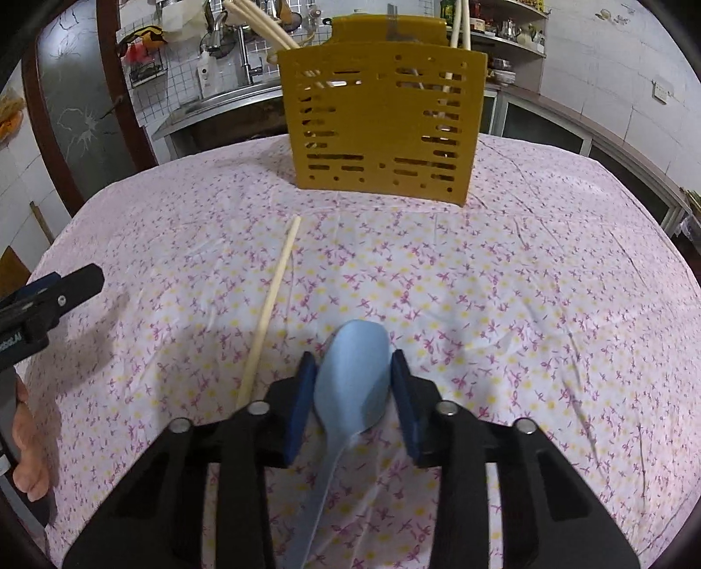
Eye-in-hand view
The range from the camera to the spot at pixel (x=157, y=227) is 21.1 centimetres.
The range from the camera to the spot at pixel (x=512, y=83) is 116.2 centimetres.
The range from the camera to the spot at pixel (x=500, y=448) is 6.3 centimetres.
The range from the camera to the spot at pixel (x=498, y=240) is 17.4 centimetres.
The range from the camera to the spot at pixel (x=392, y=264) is 16.4 centimetres.
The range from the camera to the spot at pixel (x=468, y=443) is 6.0 centimetres.
